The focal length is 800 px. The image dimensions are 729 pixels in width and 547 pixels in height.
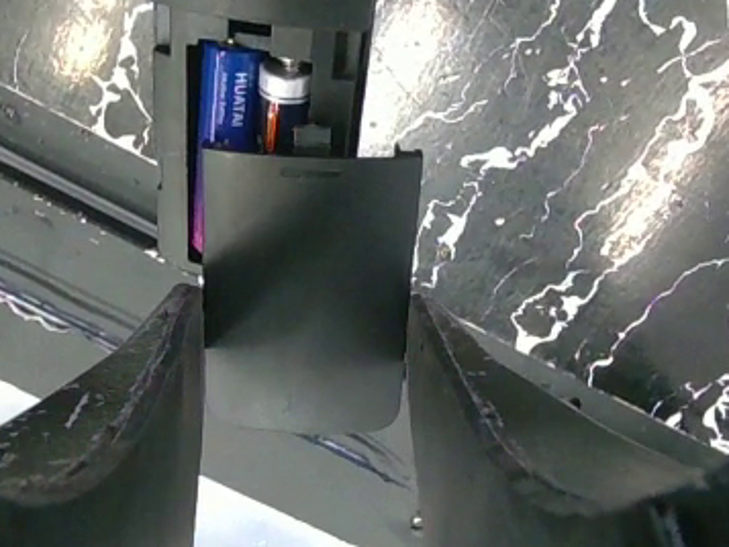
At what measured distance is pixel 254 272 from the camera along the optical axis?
142 millimetres

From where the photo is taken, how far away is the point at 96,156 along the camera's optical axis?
0.357 m

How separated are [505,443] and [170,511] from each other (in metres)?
0.049

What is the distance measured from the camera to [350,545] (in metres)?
0.467

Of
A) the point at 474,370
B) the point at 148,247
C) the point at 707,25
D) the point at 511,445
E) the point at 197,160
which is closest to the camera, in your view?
the point at 511,445

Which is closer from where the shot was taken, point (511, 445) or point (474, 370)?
point (511, 445)

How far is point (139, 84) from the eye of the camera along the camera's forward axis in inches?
13.14

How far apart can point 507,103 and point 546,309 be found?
0.102 metres

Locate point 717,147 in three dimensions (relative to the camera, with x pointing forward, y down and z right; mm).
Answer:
(324, -51, 142)

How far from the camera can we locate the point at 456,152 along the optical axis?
336 mm

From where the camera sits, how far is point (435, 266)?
1.205 feet

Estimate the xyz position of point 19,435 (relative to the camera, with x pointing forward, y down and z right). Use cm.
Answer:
(8.5, 1.7, -3.7)

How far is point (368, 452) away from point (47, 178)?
0.213 meters

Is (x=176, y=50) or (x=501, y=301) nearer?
(x=176, y=50)

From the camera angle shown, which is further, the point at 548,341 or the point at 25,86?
the point at 548,341

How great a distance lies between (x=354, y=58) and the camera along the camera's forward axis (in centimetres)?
13.0

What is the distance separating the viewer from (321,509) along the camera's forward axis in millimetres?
451

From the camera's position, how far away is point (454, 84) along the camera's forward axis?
0.321 metres

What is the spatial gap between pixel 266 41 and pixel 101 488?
0.079 metres

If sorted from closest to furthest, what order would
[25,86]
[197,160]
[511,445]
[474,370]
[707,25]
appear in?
[511,445] < [474,370] < [197,160] < [707,25] < [25,86]

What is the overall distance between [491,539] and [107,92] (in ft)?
0.954

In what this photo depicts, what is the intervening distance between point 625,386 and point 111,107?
0.272 m

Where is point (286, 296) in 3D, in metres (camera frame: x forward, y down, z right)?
(0.143, 0.004, -0.014)
